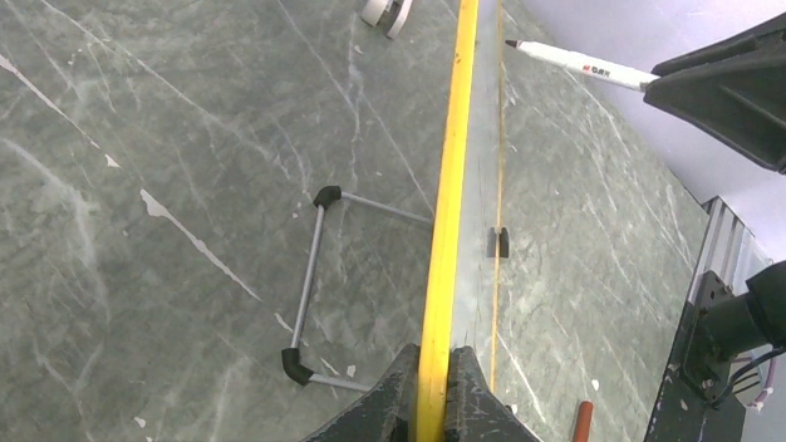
(1) How far is the marker from where the fingertips are?
Solution: Measured from the fingertips, the marker is 21.2 cm away.
